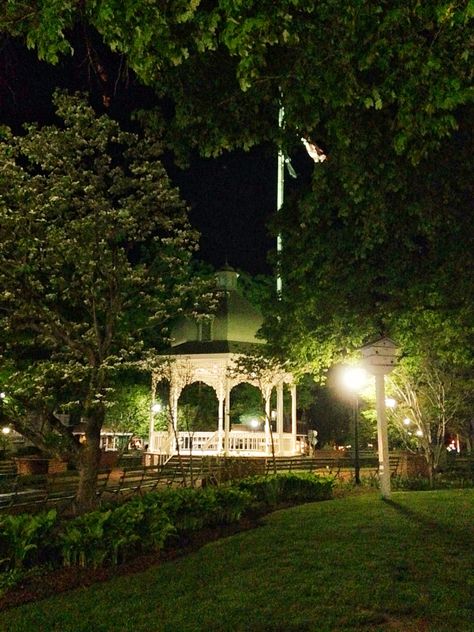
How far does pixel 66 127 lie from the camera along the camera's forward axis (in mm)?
13539

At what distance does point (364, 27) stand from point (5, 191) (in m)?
8.32

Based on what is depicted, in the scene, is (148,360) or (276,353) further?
(276,353)

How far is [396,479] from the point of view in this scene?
19984mm

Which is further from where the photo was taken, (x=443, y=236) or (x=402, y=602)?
(x=443, y=236)

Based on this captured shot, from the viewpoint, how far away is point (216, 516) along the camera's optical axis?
11172mm

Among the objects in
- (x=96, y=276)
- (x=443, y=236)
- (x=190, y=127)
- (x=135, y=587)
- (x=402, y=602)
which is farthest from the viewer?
(x=96, y=276)

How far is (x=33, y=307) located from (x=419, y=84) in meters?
8.27

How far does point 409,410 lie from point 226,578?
48.9 ft

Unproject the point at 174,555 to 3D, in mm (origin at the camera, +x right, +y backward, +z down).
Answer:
(-855, -8852, 3276)

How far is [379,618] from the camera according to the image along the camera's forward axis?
17.9 ft

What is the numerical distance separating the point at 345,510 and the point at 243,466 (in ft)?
22.3

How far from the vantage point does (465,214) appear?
35.6 ft

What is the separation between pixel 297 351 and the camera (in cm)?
1728

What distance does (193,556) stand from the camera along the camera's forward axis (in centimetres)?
869

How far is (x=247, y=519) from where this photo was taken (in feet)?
39.2

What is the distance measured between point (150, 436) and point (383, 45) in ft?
86.8

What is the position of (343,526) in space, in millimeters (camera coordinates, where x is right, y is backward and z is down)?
(1675, -10180, 3311)

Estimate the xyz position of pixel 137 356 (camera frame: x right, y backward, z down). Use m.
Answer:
(-2.71, -17.62, 1.10)

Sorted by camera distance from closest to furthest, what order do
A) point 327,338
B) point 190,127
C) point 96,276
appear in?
1. point 190,127
2. point 96,276
3. point 327,338

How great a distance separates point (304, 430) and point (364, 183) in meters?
43.1

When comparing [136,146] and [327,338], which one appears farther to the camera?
[327,338]

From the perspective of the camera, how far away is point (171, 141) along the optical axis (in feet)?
31.8
